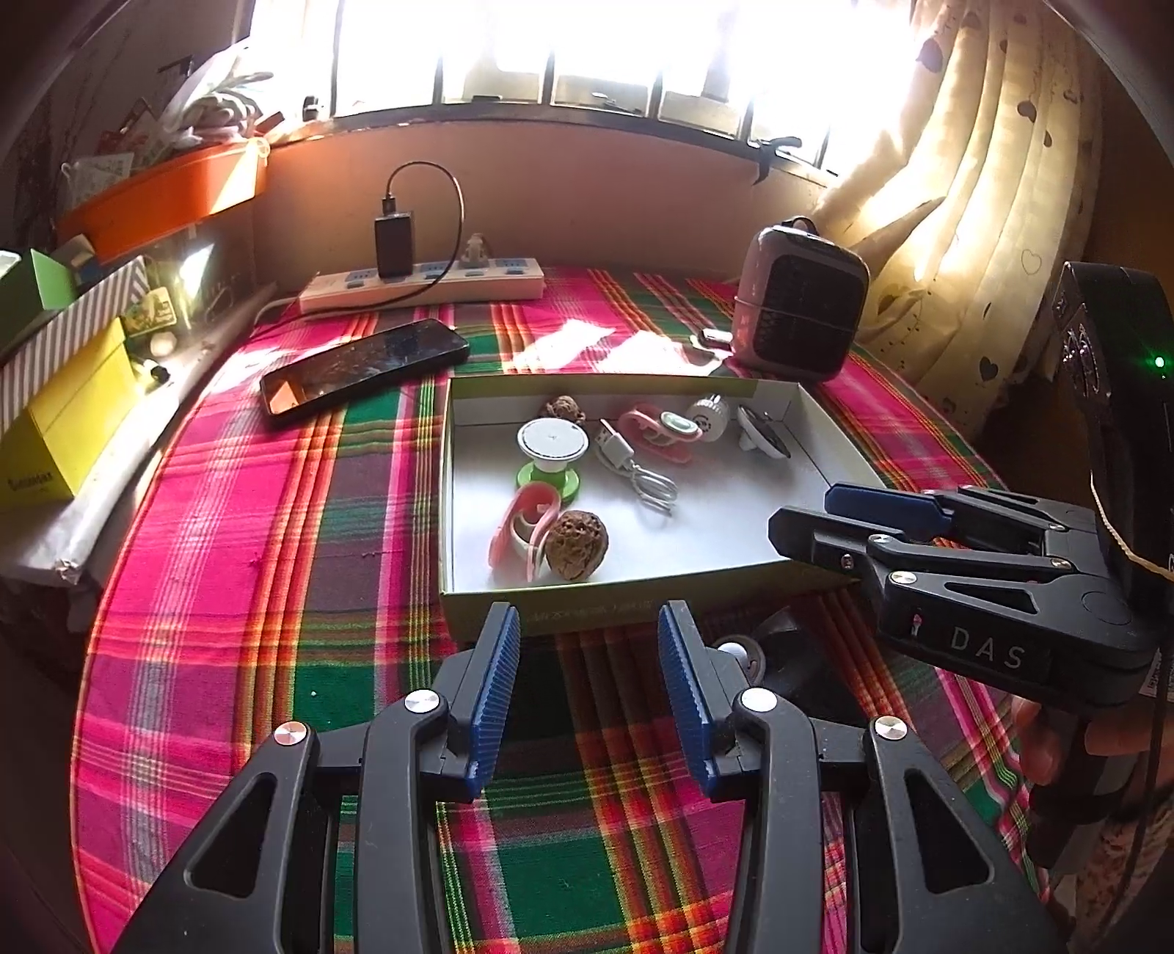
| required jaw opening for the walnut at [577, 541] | 2.5 centimeters |
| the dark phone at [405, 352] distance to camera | 30.4 centimeters |
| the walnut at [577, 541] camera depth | 18.0 centimeters |
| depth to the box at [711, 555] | 21.9 centimeters |
